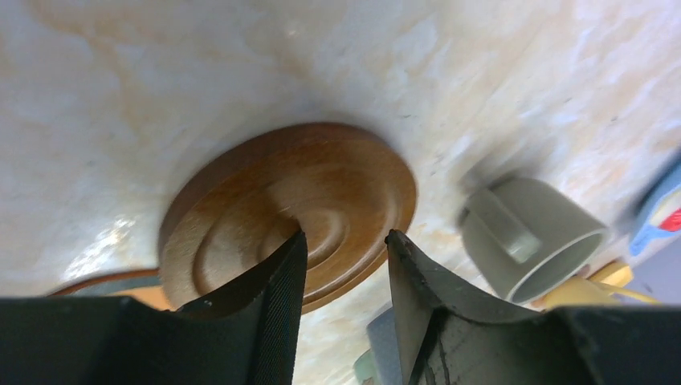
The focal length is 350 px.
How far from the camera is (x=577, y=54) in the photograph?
15.3cm

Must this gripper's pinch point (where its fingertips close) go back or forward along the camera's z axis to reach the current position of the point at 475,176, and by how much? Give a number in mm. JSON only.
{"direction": "forward", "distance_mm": 39}

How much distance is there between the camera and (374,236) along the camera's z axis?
167mm

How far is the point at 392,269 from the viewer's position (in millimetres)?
127

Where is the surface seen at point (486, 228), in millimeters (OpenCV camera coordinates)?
(72, 18, 177)

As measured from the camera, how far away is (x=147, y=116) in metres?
0.093

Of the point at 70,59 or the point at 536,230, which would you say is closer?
the point at 70,59

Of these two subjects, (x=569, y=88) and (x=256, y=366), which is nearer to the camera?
(x=256, y=366)

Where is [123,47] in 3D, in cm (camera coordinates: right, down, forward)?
(-5.2, -3.4, 8.0)

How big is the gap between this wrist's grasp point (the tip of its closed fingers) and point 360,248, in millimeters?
23

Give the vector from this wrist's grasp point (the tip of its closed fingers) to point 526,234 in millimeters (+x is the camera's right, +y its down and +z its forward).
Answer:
(83, 0, 11)

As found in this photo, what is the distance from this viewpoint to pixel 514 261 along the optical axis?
171mm

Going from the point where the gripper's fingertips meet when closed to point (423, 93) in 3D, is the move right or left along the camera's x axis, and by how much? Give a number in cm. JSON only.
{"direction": "right", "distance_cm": 2.9}

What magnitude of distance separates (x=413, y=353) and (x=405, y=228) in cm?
9.1

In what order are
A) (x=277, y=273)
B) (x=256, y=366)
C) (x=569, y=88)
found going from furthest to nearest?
1. (x=569, y=88)
2. (x=277, y=273)
3. (x=256, y=366)

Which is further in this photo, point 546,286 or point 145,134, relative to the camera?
point 546,286

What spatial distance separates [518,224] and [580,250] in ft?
0.220

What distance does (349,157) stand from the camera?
0.125 m

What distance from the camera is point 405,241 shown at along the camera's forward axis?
0.416 ft

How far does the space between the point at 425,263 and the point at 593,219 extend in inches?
4.80

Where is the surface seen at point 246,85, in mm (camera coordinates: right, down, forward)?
(-29, -31, 99)

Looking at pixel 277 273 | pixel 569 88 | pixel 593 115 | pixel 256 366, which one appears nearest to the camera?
pixel 256 366

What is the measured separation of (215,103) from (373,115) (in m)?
0.055

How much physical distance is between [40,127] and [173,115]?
30mm

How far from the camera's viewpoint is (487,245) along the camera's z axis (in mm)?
187

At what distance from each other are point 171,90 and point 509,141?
157mm

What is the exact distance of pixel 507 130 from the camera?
171mm
